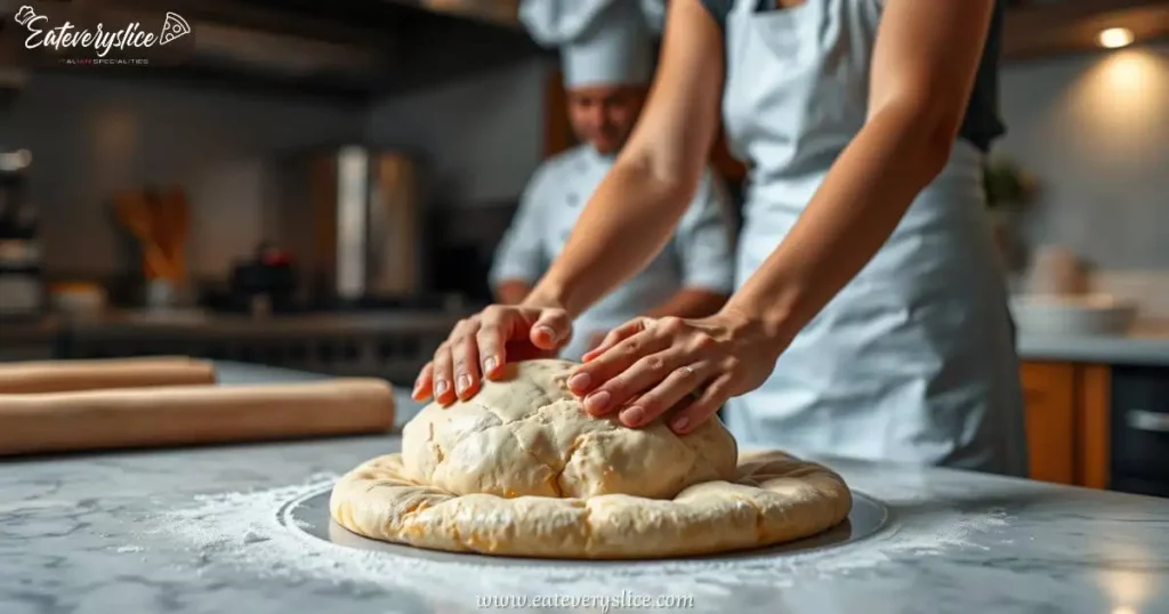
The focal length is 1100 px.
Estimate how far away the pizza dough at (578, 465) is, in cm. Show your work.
Opposite edges: (332, 491), (850, 491)
Real size: about 36.5 cm
Apparent size = 850 - 332 = 518 px
Depth = focal length * real size / apparent size = 1100 * 36.5 / 518 = 77.5 cm
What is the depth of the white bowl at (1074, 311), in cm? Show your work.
Opposite edges: (1012, 313), (1137, 313)
Real size: about 29.3 cm
Apparent size = 1137 - 1012 = 125 px
Depth = focal length * real size / apparent size = 1100 * 29.3 / 125 = 257.8 cm
